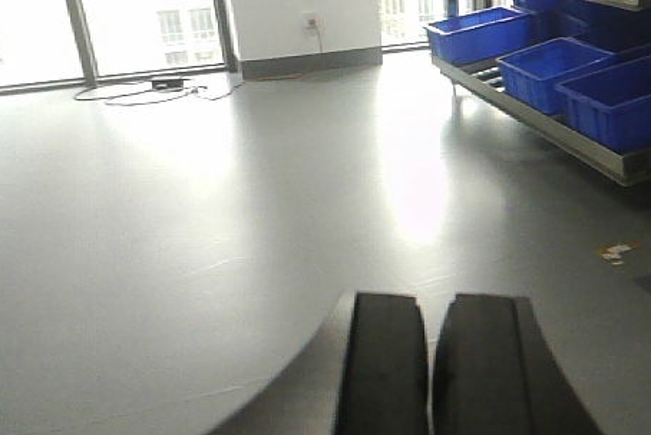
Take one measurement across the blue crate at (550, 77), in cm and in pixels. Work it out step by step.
True span: about 42.3 cm
Endpoints: (508, 93), (612, 56)
Apparent span = sqrt((612 - 508)^2 + (93 - 56)^2) = 110 px
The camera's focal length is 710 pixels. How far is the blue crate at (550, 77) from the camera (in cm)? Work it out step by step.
Distance from the camera = focal length * true span / apparent span = 710 * 42.3 / 110 = 273.0 cm
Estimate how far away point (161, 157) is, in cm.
309.2
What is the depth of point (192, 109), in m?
3.787
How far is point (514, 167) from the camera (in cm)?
268.7
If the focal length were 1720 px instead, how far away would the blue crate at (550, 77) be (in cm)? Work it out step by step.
Distance from the camera = focal length * true span / apparent span = 1720 * 42.3 / 110 = 661.4 cm
